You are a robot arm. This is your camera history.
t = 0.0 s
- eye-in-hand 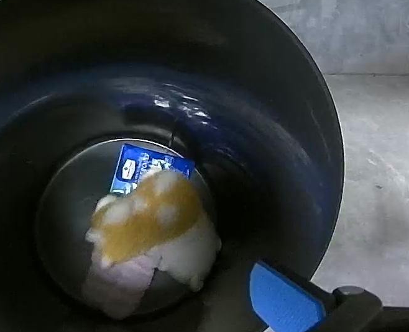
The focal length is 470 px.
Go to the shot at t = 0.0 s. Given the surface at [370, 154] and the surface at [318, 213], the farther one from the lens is the surface at [370, 154].
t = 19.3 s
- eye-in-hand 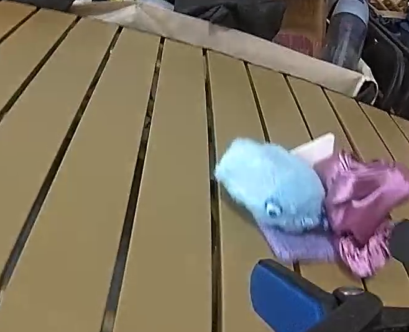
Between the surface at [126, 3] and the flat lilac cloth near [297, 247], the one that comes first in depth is the flat lilac cloth near [297, 247].
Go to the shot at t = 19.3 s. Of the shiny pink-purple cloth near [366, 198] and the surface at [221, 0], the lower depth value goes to the shiny pink-purple cloth near [366, 198].
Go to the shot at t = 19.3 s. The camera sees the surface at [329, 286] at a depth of 12 inches.
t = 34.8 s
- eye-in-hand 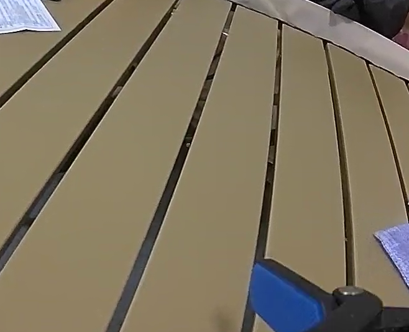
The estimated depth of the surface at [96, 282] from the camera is 8 inches.
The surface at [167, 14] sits 18 inches from the camera.
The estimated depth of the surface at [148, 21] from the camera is 17 inches.
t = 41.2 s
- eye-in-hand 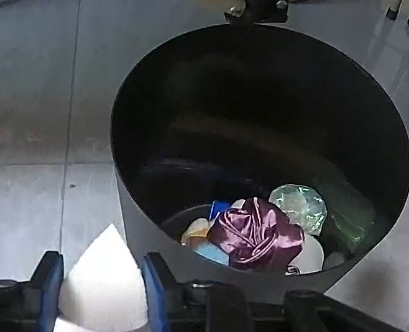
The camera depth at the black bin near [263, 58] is 16 inches.
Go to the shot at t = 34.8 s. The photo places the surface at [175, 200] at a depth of 10 inches.
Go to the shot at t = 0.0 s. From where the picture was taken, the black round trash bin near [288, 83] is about 10 inches away.
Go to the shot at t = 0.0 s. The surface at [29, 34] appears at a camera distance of 9 inches.
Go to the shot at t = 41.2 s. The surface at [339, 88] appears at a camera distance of 15 inches.
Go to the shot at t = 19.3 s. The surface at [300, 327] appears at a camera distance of 4 inches.
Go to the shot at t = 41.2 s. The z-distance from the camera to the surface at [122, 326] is 5 inches.
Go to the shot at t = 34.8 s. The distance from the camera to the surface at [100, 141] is 11 inches.
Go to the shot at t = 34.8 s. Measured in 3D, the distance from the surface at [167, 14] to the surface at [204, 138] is 8 inches.
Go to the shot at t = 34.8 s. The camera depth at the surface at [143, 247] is 9 inches.
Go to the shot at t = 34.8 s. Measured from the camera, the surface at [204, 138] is 12 inches away.
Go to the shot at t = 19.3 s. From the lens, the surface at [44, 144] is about 13 inches away.
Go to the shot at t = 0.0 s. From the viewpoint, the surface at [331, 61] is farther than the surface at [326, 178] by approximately 13 inches.
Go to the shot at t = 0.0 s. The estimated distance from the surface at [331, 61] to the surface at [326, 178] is 14 inches.
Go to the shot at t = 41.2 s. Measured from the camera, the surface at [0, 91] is 26 inches away.
